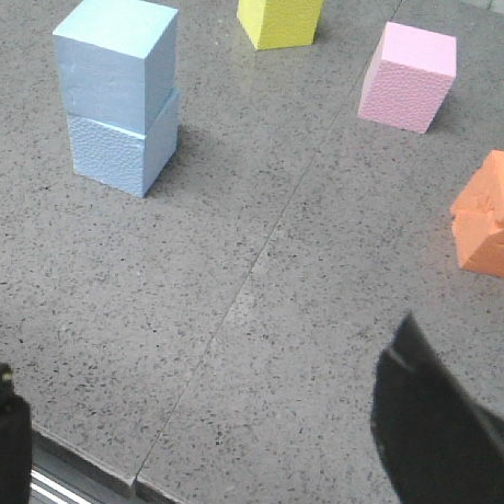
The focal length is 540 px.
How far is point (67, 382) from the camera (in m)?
0.32
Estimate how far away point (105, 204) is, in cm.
40.1
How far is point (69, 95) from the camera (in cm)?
35.9
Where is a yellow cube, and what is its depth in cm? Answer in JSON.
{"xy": [273, 24], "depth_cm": 51.7}
